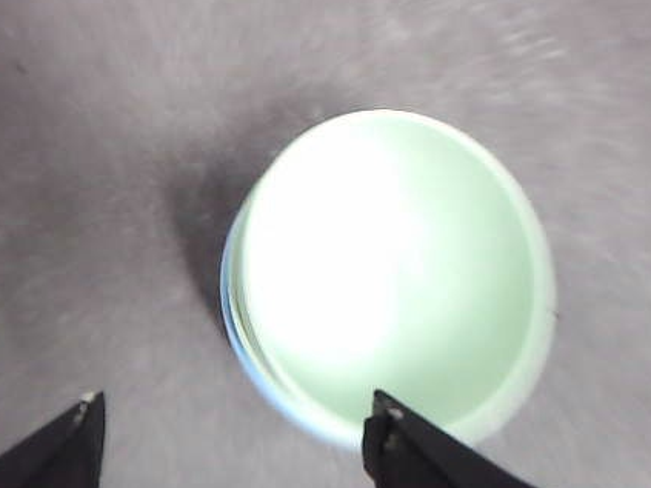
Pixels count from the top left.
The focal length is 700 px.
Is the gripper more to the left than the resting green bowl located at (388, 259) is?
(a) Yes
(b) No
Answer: a
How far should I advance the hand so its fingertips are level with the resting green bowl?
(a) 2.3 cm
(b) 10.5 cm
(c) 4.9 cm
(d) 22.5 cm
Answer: d
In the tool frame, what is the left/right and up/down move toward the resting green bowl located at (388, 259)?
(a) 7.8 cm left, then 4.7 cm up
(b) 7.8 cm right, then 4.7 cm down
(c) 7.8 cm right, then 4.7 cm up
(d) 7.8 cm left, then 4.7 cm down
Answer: b
